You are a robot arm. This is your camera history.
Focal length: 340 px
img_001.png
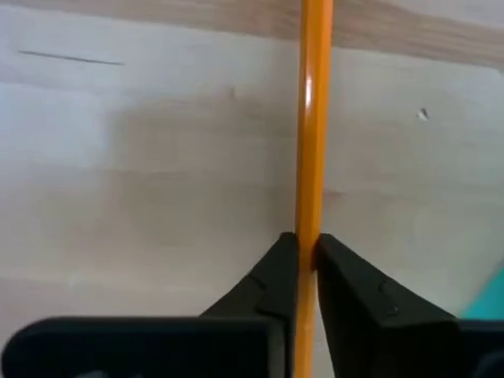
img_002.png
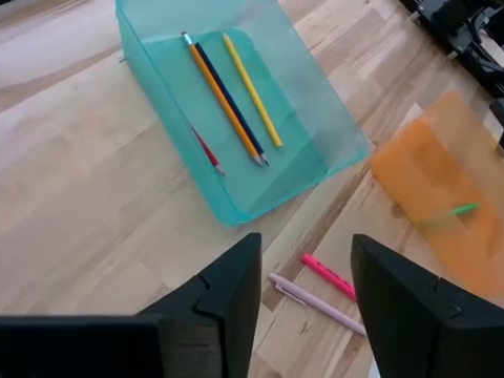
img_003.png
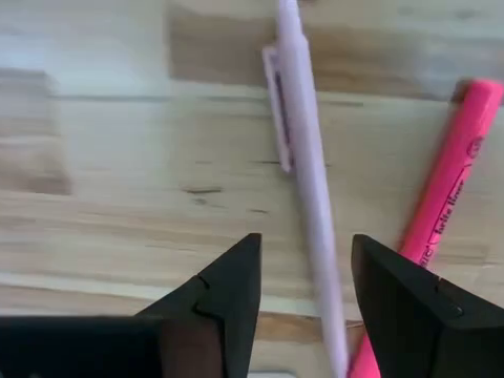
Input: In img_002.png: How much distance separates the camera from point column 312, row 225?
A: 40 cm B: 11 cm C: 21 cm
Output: A
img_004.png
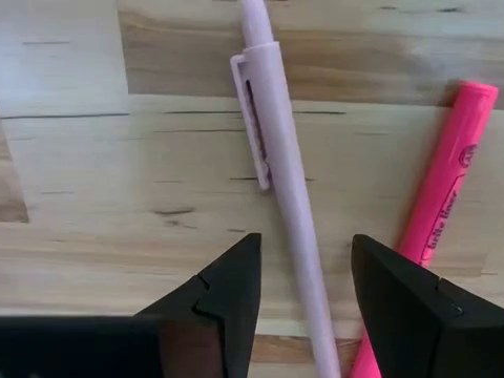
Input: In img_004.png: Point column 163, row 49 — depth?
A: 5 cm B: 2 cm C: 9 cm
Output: C
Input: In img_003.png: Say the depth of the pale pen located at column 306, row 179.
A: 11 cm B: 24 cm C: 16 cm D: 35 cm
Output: A
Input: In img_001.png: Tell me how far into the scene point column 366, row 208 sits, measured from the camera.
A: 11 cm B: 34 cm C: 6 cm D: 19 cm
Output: A
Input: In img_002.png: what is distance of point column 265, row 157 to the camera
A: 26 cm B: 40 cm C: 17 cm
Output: B
